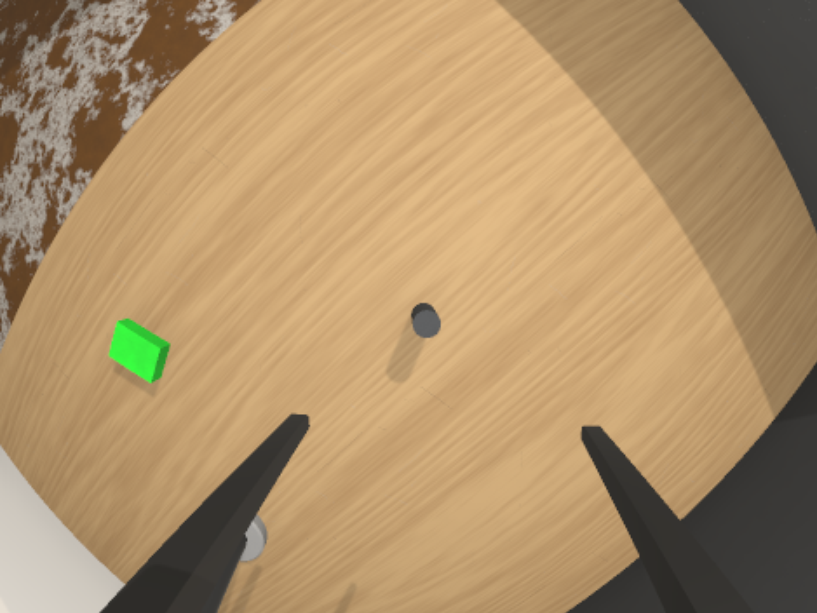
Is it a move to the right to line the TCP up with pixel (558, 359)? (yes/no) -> yes
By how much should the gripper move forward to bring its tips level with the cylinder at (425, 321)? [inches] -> approx. 8.8 inches
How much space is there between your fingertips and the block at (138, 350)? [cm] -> approx. 41.1 centimeters
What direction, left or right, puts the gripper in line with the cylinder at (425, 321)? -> left
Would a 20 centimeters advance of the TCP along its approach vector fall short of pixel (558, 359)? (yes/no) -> yes
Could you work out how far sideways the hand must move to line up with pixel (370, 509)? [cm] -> 9.6 centimeters left
